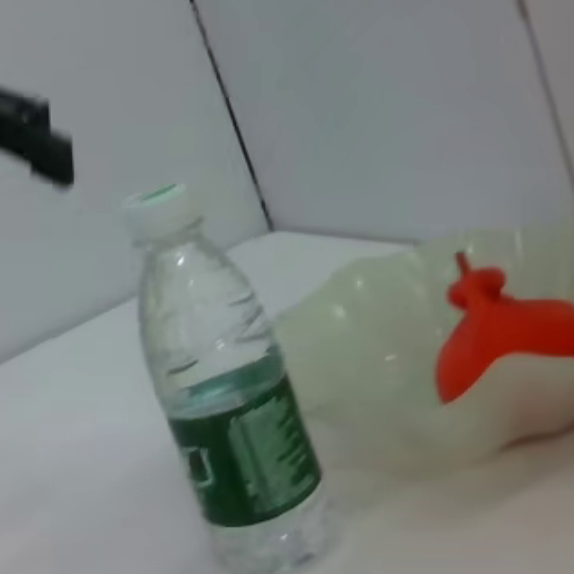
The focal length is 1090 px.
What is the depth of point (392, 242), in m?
0.893
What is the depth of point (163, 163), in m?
1.017
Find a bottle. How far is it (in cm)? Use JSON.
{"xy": [226, 401], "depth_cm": 47.7}
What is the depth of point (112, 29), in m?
0.993
